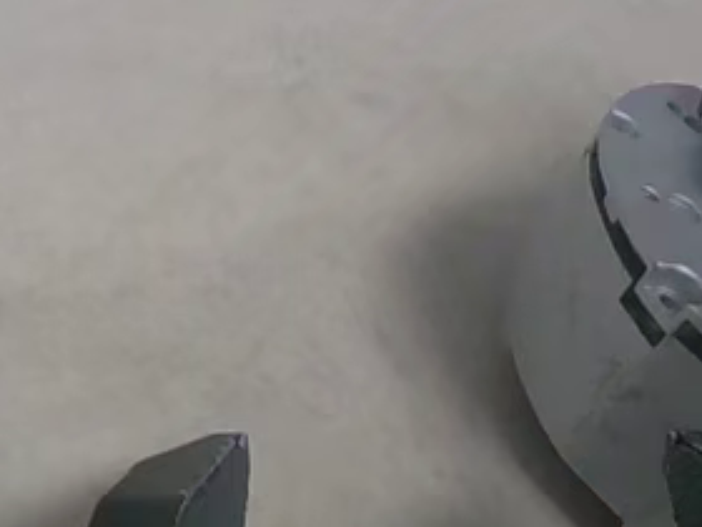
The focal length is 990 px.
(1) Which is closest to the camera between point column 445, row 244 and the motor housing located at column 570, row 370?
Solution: The motor housing located at column 570, row 370.
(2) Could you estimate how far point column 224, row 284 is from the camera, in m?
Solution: 0.139 meters.
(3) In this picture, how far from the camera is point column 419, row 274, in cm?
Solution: 15.5 centimeters.
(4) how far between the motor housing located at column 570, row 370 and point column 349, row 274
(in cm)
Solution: 4.5 centimeters.
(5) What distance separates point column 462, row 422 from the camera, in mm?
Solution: 134 millimeters.
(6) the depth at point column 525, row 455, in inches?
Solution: 5.3 inches.
